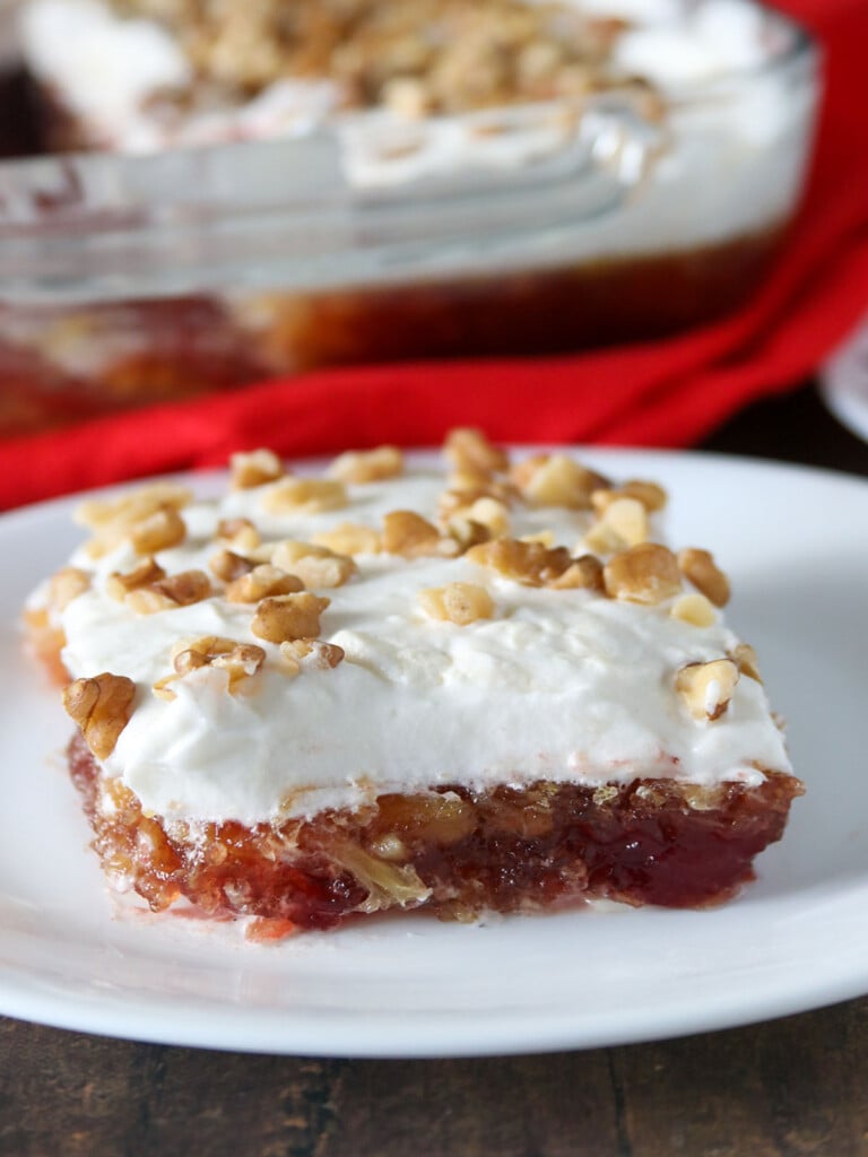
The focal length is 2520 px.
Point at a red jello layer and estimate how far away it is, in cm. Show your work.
Location: (445, 852)
Edge pixels: (104, 858), (781, 828)
Size in pixels = √((781 - 104)² + (858 - 828)²) = 678 px
Physical size ≈ 7.0 cm
Depth = focal length · physical size / size in pixels = 2520 · 7.0 / 678 = 26.0 cm
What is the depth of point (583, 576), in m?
0.277
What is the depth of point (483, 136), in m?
0.386
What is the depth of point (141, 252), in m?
0.384
